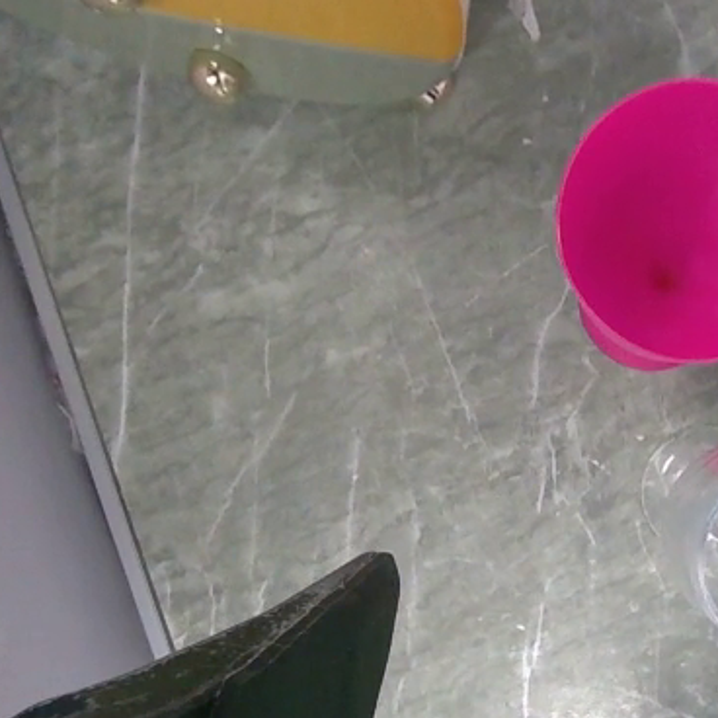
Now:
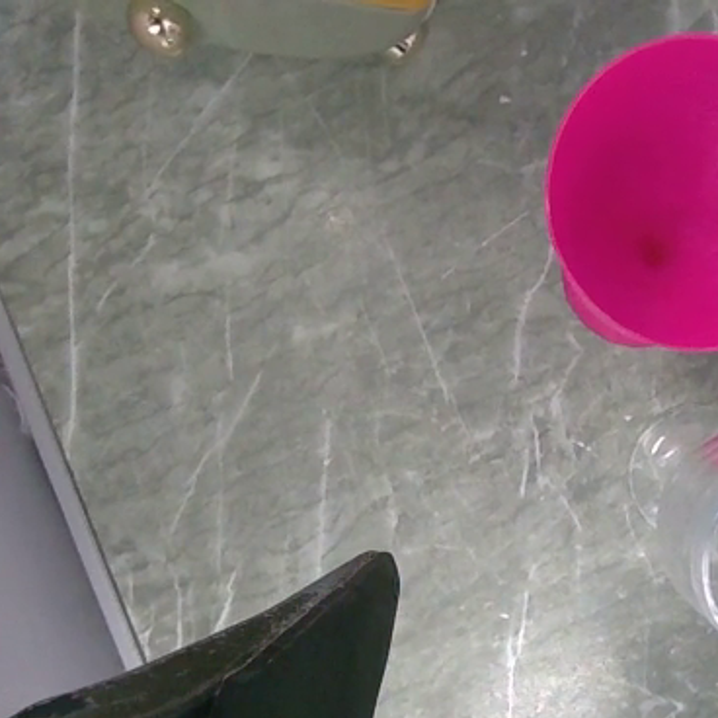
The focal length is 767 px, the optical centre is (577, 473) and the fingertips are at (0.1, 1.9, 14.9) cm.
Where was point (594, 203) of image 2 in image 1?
[604, 233]
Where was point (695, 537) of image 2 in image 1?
[693, 537]
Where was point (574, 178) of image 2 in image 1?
[584, 209]
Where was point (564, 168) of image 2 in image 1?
[574, 201]
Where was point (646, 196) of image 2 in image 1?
[654, 227]
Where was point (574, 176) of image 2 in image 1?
[585, 208]
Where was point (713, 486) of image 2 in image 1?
[708, 488]
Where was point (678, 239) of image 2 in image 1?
[683, 264]
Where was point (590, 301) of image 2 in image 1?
[599, 320]
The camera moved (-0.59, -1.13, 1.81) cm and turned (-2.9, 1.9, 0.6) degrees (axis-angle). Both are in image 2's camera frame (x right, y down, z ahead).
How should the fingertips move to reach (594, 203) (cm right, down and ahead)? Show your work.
In image 1: (604, 233)
Lens distortion: small
Corrected for the turn = (604, 233) rotated by (2.9, -1.9, -0.6) degrees = (576, 190)
Disparity in x = 576 − 594 = -18 px
Pixels from centre = 576 − 577 = -1 px
Depth = (focal length × move right − pixels from centre × move ahead) / disparity = (767 × (-0.59) − (-1) × 1.81) / (-18) = (-452.53 − (-1.81)) / (-18) = -450.72 / (-18) = 25.0 cm
Right of the camera = (x − centre x) × depth / focal length = (594 − 577) × 25.0 / 767 = 0.6 cm
Down from the camera = (y − centre y) × depth / focal length = (203 − 473) × 25.0 / 767 = -8.8 cm
From the fingertips = (right, down, depth) − fingertips = (0.6, -8.8, 25.0) − (0.1, 1.9, 14.9) = (0.5, -10.7, 10.1) cm
Between the fingers? no
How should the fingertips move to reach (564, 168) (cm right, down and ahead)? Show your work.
In image 1: (574, 201)
Lens distortion: small
Corrected for the turn = (574, 201) rotated by (2.9, -1.9, -0.6) degrees = (545, 156)
Disparity in x = 545 − 564 = -19 px
Pixels from centre = 545 − 577 = -32 px
Depth = (focal length × move right − pixels from centre × move ahead) / disparity = (767 × (-0.59) − (-32) × 1.81) / (-19) = (-452.53 − (-57.92)) / (-19) = -394.61 / (-19) = 20.8 cm
Right of the camera = (x − centre x) × depth / focal length = (564 − 577) × 20.8 / 767 = -0.4 cm
Down from the camera = (y − centre y) × depth / focal length = (168 − 473) × 20.8 / 767 = -8.3 cm
From the fingertips = (right, down, depth) − fingertips = (-0.4, -8.3, 20.8) − (0.1, 1.9, 14.9) = (-0.5, -10.2, 5.9) cm
Between the fingers? no
